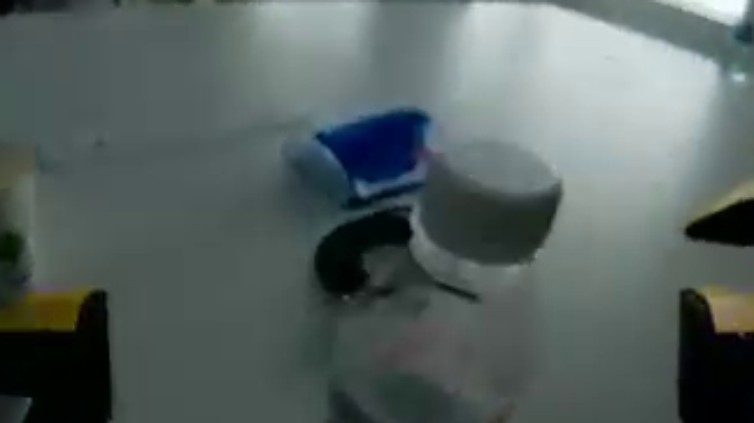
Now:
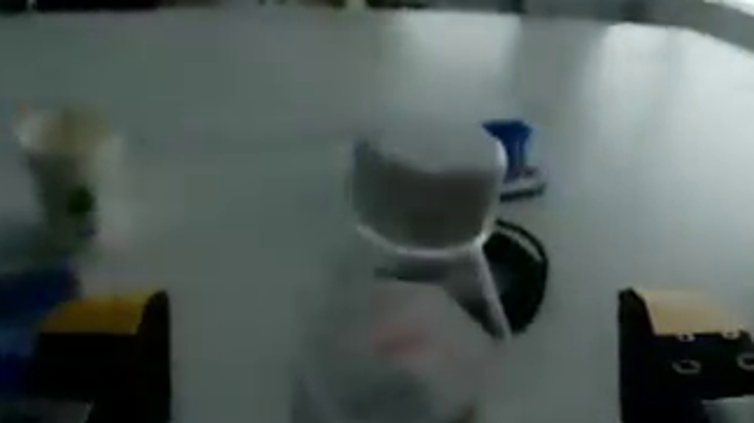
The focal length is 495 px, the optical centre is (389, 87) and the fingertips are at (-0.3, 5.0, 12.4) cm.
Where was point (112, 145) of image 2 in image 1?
[30, 178]
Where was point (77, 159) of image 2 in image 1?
out of view
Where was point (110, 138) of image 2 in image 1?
[29, 172]
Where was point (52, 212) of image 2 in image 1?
out of view
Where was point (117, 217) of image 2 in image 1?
[42, 253]
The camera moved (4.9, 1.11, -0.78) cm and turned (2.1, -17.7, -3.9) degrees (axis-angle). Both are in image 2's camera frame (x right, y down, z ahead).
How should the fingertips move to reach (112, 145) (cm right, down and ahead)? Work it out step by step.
Same point in image 1: (30, 178)
Lens distortion: too large to triangulate
Depth: about 27.3 cm
Right of the camera: about -17.3 cm
Down from the camera: about 3.6 cm
From the fingertips = (right, down, depth) - fingertips = (-17.3, 3.6, 27.3) - (-0.3, 5.0, 12.4) = (-17.0, -1.4, 14.9) cm
Between the fingers? no
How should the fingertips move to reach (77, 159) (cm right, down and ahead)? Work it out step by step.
Same point in image 1: out of view, so can't triangulate
Depth: about 24.4 cm
Right of the camera: about -18.1 cm
Down from the camera: about 4.2 cm
From the fingertips = (right, down, depth) - fingertips = (-18.1, 4.2, 24.4) - (-0.3, 5.0, 12.4) = (-17.8, -0.8, 12.0) cm
Between the fingers? no
